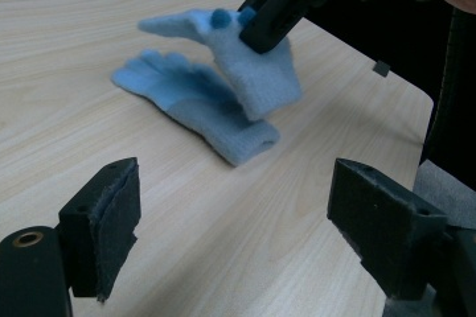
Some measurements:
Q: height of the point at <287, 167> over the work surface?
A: Its height is 0.000 metres.
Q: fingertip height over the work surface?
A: I'd estimate 0.062 metres.
